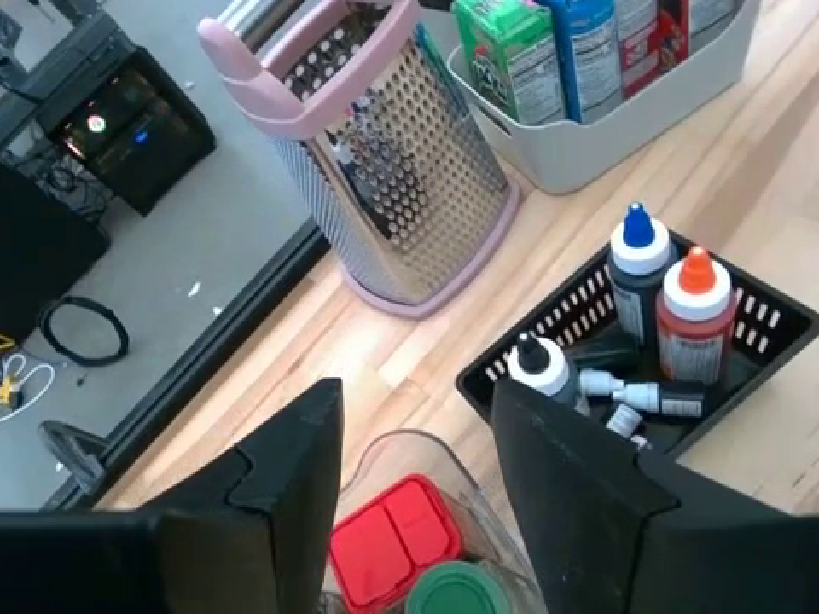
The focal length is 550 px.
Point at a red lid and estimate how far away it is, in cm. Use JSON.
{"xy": [398, 536], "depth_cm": 27.1}
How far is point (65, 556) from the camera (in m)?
0.034
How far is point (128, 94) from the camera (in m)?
2.152
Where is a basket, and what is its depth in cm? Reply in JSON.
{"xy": [778, 324], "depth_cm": 28.8}
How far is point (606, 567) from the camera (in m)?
0.065
